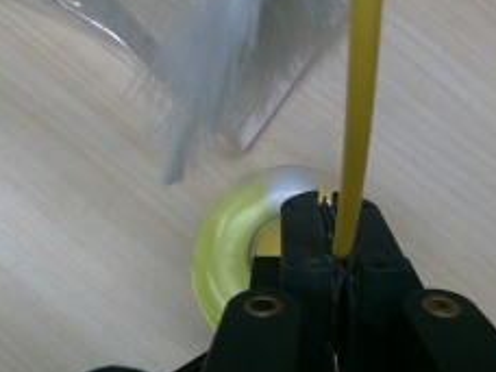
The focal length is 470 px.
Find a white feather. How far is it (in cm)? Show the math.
Pixel: (238, 48)
Opposite edges: (203, 8), (280, 85)
Size in the image = sqrt((280 - 203)**2 + (85 - 8)**2) = 109 px
Physical size ~ 6.9 cm
Depth = focal length * physical size / size in the image = 470 * 6.9 / 109 = 29.8 cm
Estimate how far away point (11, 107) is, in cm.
28.2
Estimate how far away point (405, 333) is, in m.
0.071
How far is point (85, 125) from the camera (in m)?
0.283
